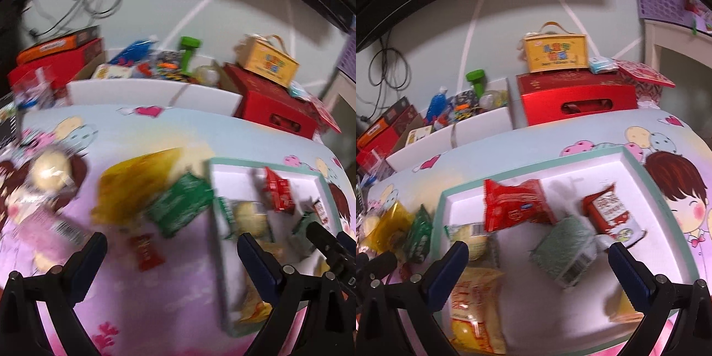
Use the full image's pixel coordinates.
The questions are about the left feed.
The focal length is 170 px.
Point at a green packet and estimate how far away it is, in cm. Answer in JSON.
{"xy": [180, 202], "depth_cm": 18.6}
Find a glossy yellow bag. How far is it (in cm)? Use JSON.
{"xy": [136, 185], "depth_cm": 15.3}
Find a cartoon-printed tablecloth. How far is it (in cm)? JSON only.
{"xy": [144, 301], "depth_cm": 15.3}
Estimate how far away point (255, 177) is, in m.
0.26
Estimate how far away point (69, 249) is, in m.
0.14
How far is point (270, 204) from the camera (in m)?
0.24
